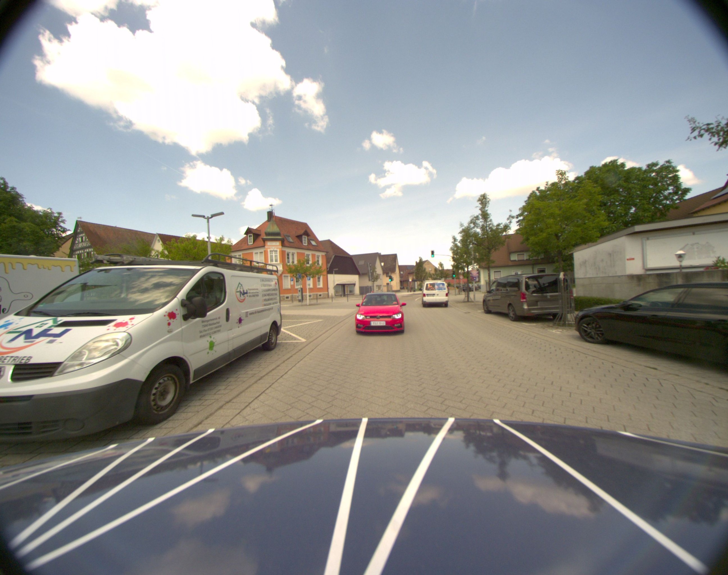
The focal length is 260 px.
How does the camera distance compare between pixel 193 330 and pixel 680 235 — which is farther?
pixel 680 235

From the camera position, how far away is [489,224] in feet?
48.1

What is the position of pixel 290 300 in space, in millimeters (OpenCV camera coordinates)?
(-10429, 1433, 35766)

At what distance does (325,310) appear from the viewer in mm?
18824

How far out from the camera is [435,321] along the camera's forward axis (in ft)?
40.6

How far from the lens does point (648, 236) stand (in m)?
10.0

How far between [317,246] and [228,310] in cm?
3838

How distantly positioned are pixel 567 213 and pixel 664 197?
3335cm

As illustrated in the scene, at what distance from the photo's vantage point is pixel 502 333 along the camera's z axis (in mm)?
9041

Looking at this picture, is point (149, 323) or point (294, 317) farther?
point (294, 317)

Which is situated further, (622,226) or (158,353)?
(622,226)

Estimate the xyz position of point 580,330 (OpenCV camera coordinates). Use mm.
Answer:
(5438, 1015, 6465)

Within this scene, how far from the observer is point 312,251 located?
39.4 metres

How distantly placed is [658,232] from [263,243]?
3612 centimetres

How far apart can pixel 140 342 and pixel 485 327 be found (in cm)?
1063

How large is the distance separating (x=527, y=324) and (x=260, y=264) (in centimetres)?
3266

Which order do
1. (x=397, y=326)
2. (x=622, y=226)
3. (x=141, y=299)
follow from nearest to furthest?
(x=141, y=299)
(x=397, y=326)
(x=622, y=226)

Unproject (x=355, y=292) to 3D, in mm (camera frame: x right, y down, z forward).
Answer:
(-1957, 335, 48229)

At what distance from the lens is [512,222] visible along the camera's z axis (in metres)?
14.5

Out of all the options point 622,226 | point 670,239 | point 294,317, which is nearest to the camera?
point 670,239

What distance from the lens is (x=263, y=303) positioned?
5952mm

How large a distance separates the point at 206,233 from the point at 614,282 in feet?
61.5

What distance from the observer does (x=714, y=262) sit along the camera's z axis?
9003 mm
